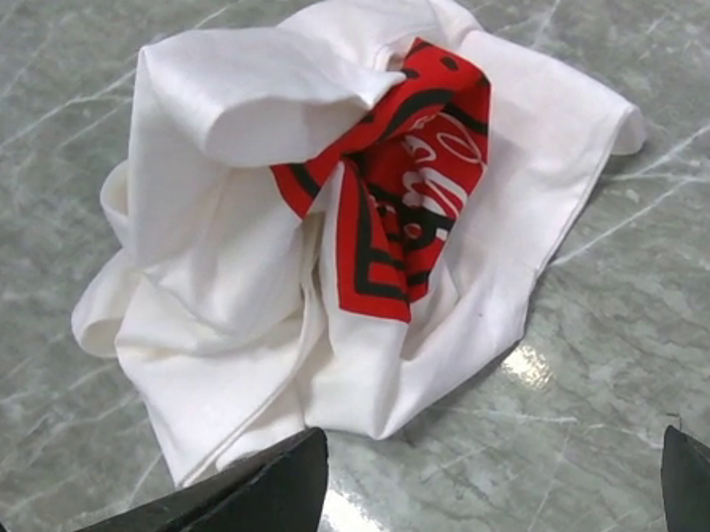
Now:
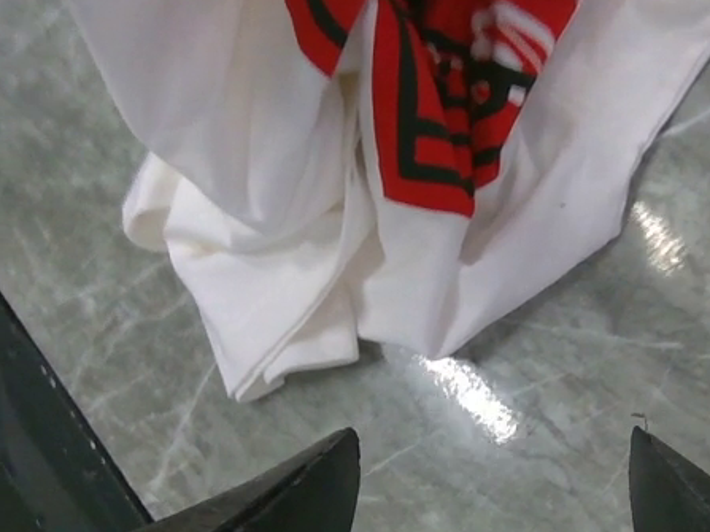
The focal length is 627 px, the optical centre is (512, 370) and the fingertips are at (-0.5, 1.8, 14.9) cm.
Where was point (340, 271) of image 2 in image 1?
[298, 366]
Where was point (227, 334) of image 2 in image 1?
[180, 427]
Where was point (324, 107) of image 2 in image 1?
[294, 238]
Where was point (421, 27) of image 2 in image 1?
[368, 183]
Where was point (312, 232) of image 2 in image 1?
[268, 338]
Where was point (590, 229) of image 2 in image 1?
[501, 333]
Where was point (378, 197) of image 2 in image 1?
[333, 308]
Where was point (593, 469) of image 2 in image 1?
[513, 522]
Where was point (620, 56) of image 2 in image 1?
[515, 208]
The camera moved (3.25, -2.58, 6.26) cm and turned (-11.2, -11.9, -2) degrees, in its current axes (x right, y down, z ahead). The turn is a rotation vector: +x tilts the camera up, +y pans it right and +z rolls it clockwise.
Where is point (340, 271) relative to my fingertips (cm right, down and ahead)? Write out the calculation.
Same point in image 1: (298, 366)
Lens distortion: small
With the camera's turn undone = (298, 366) rotated by (11.2, 11.9, 2) degrees = (435, 239)
Shift in x = 435 − 340 = 95 px
Pixels from centre = 435 − 512 = -77 px
Depth = (focal length × move right − pixels from centre × move ahead) / shift = (627 × 3.25 − (-77) × 6.26) / 95 = (2037.75 − (-482.02)) / 95 = 2519.77 / 95 = 26.5 cm
Right of the camera = (x − centre x) × depth / focal length = (340 − 512) × 26.5 / 627 = -7.3 cm
Down from the camera = (y − centre y) × depth / focal length = (271 − 370) × 26.5 / 627 = -4.2 cm
Offset = (right, down, depth) − fingertips = (-7.3, -4.2, 26.5) − (-0.5, 1.8, 14.9) = (-6.8, -6.0, 11.6) cm
Would closing now pinch that exact spot? no
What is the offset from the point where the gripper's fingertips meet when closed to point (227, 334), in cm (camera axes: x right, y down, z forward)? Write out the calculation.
Same point in image 1: (180, 427)
Lens distortion: small
With the camera's turn undone = (180, 427) rotated by (11.2, 11.9, 2) degrees = (332, 295)
Shift in x = 332 − 227 = 105 px
Pixels from centre = 332 − 512 = -180 px
Depth = (focal length × move right − pixels from centre × move ahead) / shift = (627 × 3.25 − (-180) × 6.26) / 105 = (2037.75 − (-1126.8)) / 105 = 3164.55 / 105 = 30.1 cm
Right of the camera = (x − centre x) × depth / focal length = (227 − 512) × 30.1 / 627 = -13.7 cm
Down from the camera = (y − centre y) × depth / focal length = (334 − 370) × 30.1 / 627 = -1.7 cm
Offset = (right, down, depth) − fingertips = (-13.7, -1.7, 30.1) − (-0.5, 1.8, 14.9) = (-13.2, -3.5, 15.2) cm
Would closing now pinch that exact spot? no
